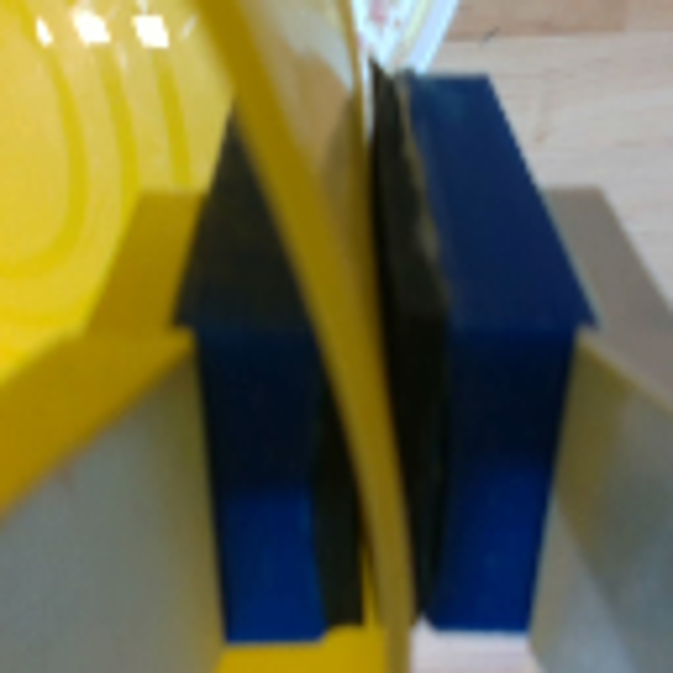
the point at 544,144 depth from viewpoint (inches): 11.1
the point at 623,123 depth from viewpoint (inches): 10.9
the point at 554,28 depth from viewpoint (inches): 10.3
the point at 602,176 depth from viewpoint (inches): 11.3
